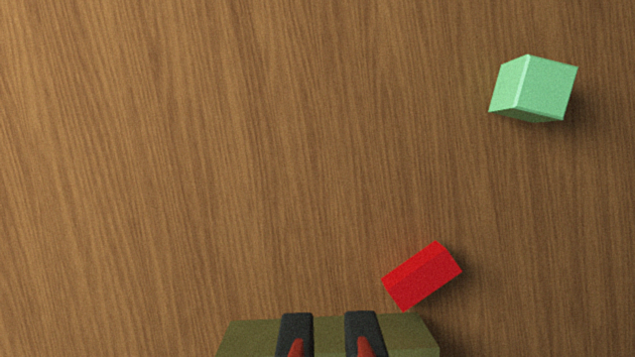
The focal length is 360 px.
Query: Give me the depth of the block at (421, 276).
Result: 24.9 cm
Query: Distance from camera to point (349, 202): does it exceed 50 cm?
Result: No
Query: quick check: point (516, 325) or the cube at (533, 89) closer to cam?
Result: The cube at (533, 89)
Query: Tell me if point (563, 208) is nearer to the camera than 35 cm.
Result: Yes
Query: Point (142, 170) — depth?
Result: 25.9 cm
